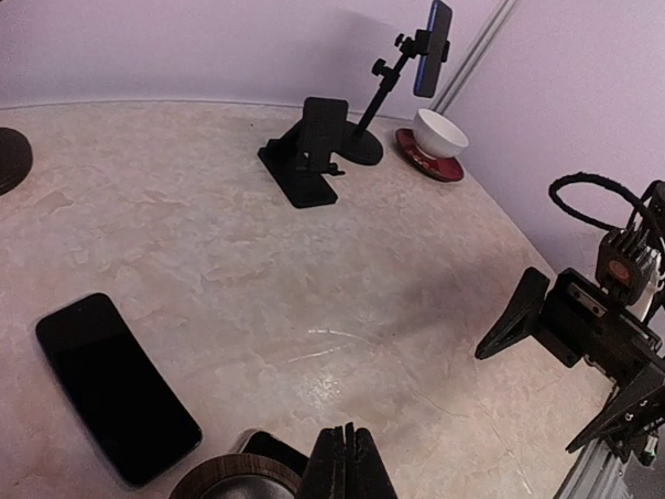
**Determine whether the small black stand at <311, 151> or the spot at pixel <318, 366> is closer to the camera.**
spot at pixel <318, 366>

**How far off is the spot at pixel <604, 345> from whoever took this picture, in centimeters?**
23

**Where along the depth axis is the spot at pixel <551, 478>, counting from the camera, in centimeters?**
35

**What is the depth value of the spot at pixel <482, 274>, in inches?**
22

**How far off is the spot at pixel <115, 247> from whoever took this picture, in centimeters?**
33

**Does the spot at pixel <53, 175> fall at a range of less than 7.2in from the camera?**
Nope

